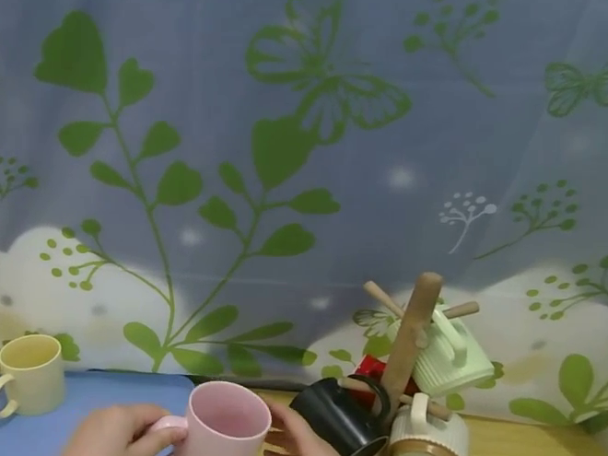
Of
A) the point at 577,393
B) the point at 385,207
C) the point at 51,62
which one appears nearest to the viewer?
the point at 51,62

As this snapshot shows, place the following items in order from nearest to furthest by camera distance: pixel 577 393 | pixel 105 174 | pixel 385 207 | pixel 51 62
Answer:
pixel 51 62
pixel 105 174
pixel 385 207
pixel 577 393

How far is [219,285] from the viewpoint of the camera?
574 millimetres

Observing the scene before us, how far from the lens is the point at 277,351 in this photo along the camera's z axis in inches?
26.69

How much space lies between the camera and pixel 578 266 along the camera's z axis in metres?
0.611

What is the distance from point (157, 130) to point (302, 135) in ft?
0.494

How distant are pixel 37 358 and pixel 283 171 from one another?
43.3 cm

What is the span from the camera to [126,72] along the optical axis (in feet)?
1.450

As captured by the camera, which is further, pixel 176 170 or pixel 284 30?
pixel 176 170

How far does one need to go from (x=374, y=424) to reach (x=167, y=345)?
0.293 m

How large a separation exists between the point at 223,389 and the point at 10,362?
1.127 feet

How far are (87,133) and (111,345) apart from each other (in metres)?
0.340

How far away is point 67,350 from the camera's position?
0.616 meters

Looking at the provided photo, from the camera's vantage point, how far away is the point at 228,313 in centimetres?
60.8

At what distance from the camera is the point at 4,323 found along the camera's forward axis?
0.602 meters

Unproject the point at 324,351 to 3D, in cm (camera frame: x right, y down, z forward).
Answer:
(2.9, 19.8, 67.8)

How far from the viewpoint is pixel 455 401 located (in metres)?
0.720

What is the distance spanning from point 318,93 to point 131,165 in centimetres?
21.1

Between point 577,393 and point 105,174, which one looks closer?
point 105,174

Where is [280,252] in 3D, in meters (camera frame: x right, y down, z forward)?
(-0.029, 0.033, 0.557)

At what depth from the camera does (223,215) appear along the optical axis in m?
0.522

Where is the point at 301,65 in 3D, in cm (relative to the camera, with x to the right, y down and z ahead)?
(-0.4, -16.9, 45.3)
